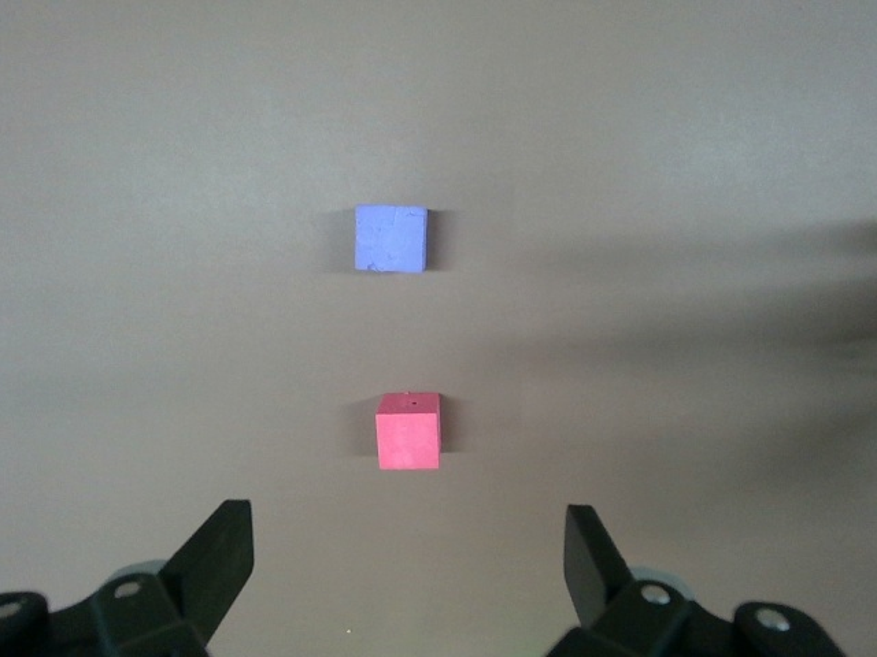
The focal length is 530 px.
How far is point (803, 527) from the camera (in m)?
0.59
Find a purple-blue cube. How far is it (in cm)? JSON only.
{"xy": [391, 232], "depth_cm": 47.7}
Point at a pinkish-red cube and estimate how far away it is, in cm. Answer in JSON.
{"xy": [409, 424], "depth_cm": 51.8}
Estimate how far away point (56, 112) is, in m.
0.52
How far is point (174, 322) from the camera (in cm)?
56.0
